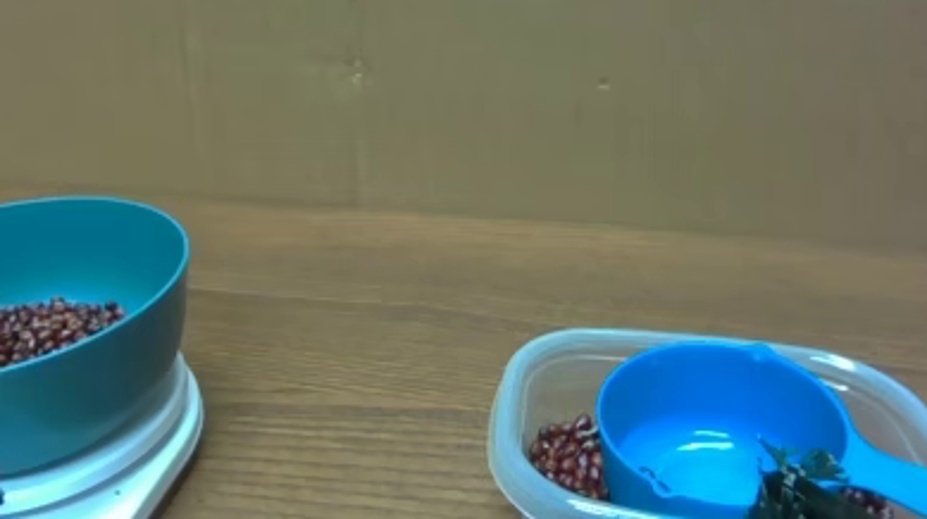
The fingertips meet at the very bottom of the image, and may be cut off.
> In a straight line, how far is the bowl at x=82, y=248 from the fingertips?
14.2 inches
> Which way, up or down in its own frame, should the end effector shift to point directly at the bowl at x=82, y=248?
Down
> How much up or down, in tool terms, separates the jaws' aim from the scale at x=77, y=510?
Down by 6.7 inches
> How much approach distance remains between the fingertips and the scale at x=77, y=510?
6.6 inches
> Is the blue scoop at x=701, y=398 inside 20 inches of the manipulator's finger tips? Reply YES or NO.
YES
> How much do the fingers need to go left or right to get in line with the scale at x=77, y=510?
Left by 4.9 inches
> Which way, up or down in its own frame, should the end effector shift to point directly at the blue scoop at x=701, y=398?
Down
